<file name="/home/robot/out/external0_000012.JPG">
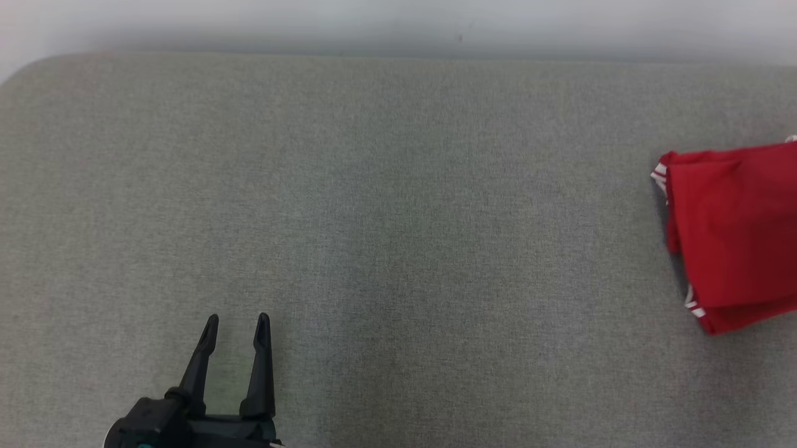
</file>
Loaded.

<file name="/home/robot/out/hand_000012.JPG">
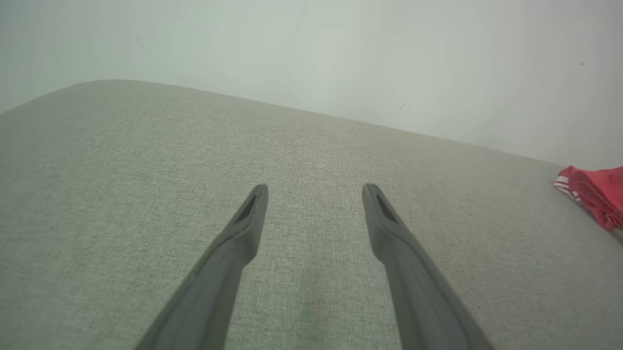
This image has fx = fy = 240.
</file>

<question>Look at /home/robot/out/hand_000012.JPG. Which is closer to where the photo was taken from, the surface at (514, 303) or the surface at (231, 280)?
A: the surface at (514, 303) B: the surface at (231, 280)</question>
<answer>B</answer>
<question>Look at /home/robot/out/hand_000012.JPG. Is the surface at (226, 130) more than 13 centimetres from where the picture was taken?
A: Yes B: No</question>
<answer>A</answer>
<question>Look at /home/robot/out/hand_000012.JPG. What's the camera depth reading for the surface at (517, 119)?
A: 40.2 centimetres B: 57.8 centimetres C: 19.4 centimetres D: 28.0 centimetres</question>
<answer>B</answer>
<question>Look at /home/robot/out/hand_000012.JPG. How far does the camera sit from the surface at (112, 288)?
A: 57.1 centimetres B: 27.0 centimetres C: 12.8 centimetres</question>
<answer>C</answer>
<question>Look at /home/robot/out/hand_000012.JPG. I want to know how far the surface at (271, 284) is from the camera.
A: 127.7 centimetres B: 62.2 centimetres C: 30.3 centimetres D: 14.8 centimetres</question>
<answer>D</answer>
